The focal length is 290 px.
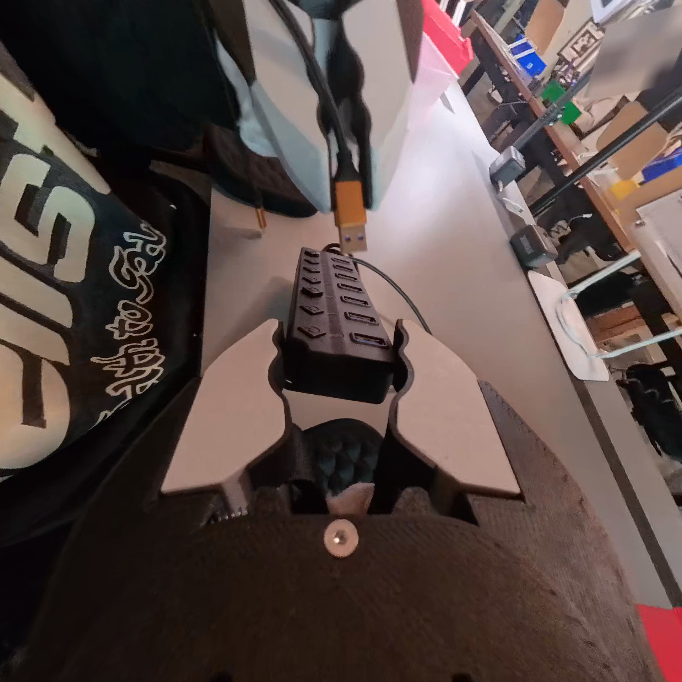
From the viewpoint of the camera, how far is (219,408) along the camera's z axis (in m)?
0.080

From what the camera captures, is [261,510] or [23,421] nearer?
[261,510]

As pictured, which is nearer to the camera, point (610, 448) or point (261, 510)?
point (261, 510)

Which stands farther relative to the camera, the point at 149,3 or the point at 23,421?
the point at 149,3

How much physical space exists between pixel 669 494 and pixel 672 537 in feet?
0.284

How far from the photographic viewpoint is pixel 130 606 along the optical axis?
42 millimetres

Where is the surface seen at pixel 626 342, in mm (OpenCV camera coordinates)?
(2488, 17, 2494)

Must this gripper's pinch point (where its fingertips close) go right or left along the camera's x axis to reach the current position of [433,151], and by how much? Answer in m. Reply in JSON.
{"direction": "right", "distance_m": 0.187}

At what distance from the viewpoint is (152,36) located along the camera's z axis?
19.9cm

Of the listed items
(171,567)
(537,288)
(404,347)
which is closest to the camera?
(171,567)

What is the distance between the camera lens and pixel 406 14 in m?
0.126

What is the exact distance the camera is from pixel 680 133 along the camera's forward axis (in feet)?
5.231

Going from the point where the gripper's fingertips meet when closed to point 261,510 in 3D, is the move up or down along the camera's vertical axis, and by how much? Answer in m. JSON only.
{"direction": "down", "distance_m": 0.042}

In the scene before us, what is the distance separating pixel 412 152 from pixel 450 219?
0.496ft

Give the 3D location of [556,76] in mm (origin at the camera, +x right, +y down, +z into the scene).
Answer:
(1784, -2193, 2369)

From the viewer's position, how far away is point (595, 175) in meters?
1.596

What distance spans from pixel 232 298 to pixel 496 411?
20.7 cm

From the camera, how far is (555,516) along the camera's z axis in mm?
57

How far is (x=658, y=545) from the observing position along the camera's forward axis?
41.2 cm

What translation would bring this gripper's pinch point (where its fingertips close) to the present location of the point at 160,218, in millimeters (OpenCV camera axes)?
(-155, -97, 101)

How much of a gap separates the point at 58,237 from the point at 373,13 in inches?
8.13

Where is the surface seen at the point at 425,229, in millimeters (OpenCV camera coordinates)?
(129, -169, 435)

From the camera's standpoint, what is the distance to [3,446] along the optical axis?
126 millimetres

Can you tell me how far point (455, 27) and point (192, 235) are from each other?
1.059 metres

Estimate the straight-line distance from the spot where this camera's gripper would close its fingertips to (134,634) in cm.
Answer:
11.9

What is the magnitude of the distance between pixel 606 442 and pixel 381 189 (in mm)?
574

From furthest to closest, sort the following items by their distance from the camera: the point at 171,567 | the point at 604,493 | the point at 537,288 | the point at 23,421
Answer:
1. the point at 537,288
2. the point at 604,493
3. the point at 23,421
4. the point at 171,567
